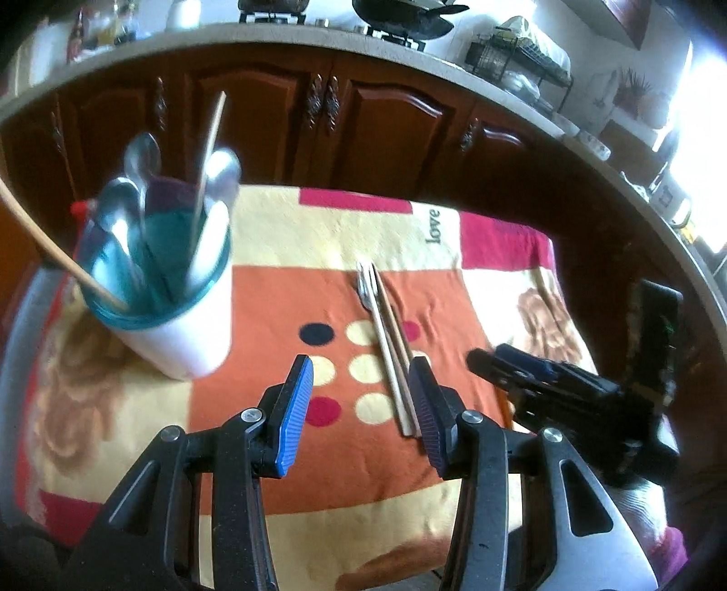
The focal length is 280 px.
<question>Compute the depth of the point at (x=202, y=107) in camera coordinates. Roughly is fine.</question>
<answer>48 centimetres</answer>
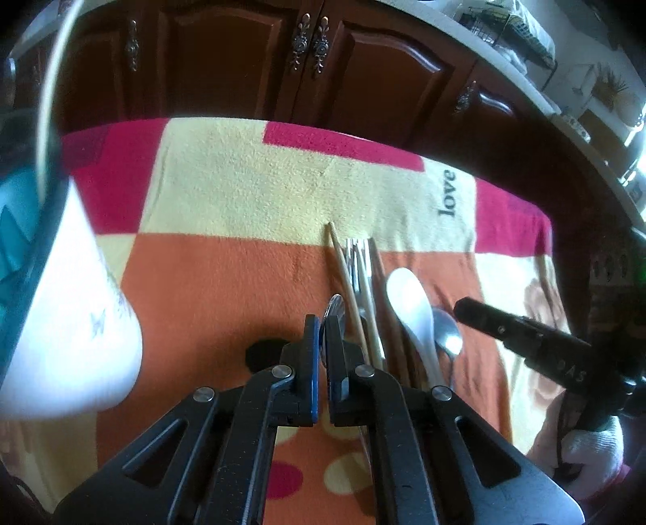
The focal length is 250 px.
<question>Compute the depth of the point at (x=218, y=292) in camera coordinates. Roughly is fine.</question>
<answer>16 centimetres</answer>
